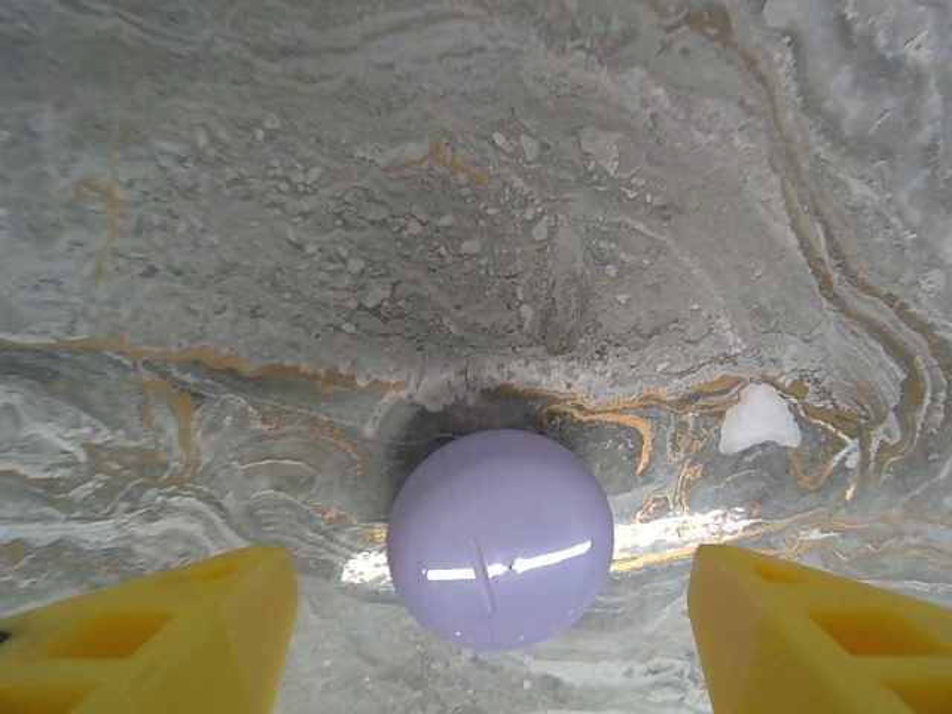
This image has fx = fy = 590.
Operator: Does a 100 mm opening suffice to grasp the lilac round case across its width?
Options: Yes | No
Robot: Yes
Operator: Which one is farther, camera-wise: the lilac round case or the small white fleck?
Options: the lilac round case | the small white fleck
Robot: the small white fleck
